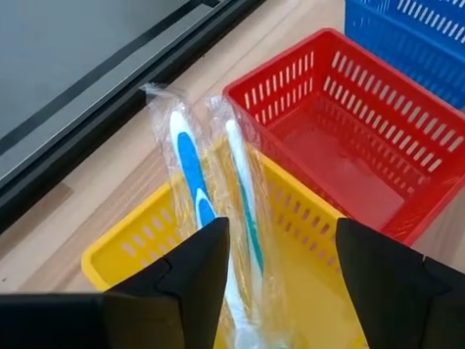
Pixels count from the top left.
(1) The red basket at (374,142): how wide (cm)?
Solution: 15.0 cm
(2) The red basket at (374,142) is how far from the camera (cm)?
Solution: 26.6 cm
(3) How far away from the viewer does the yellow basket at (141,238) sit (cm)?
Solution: 18.6 cm
